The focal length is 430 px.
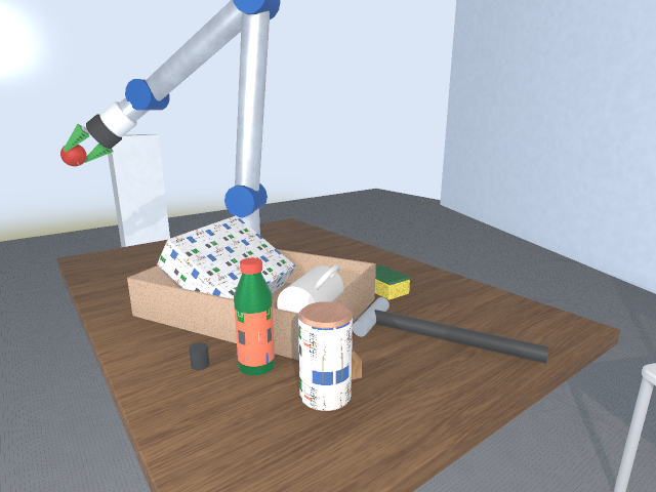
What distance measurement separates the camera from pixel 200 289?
2.387 ft

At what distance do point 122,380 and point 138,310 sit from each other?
0.661 feet

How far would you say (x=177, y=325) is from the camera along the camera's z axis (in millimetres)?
728

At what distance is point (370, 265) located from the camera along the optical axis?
83.0 cm

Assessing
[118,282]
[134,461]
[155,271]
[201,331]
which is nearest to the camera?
[201,331]

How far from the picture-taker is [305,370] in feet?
1.695

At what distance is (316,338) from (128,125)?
0.848 m

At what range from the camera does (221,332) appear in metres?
0.689

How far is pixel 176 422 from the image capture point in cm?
50.4

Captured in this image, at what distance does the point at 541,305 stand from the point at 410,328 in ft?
0.965

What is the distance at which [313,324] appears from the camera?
0.493 m

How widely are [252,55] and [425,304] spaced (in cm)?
61.0

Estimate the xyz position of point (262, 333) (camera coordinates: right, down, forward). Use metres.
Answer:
(-0.090, 0.121, 0.583)

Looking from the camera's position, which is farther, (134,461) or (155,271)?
(134,461)

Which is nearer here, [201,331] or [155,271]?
[201,331]

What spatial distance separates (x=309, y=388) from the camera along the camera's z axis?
520mm

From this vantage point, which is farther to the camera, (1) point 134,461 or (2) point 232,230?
(1) point 134,461

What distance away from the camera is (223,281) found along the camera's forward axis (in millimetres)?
723

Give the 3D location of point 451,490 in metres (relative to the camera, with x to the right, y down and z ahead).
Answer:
(0.397, 0.788, 1.390)

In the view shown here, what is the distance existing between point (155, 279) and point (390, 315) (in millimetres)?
448

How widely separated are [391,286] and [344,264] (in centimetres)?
9.9

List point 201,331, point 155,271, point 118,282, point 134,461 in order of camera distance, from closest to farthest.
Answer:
point 201,331 → point 155,271 → point 118,282 → point 134,461

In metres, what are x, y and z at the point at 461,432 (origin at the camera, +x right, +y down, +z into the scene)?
(0.154, 0.215, 0.498)
